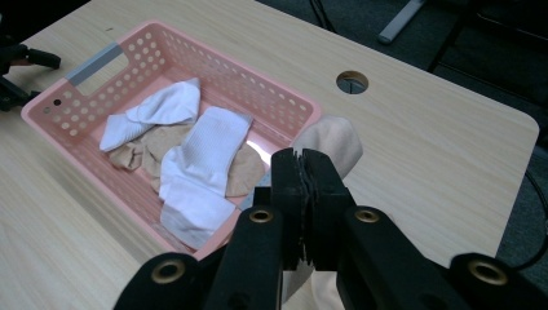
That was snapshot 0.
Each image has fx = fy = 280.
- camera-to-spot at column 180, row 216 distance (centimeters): 32.9
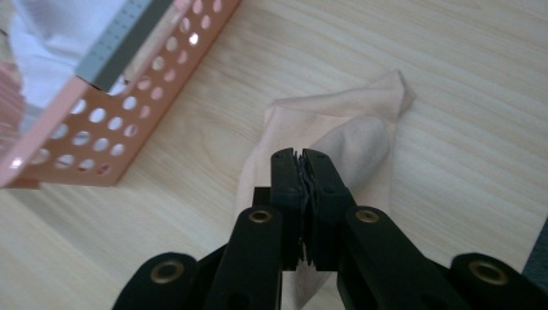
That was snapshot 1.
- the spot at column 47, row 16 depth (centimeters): 20.2
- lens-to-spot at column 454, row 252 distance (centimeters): 16.4
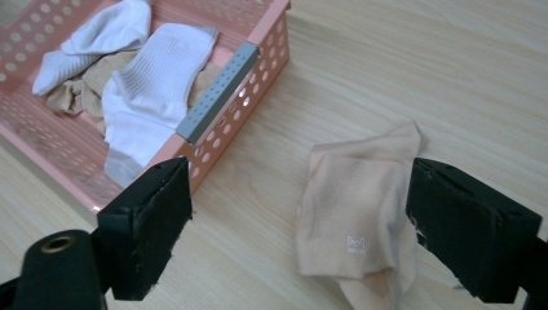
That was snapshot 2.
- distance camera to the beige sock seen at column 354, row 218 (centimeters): 20.7
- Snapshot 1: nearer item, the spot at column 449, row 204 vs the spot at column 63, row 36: spot at column 449, row 204
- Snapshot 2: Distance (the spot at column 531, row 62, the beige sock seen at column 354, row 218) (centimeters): 21.0
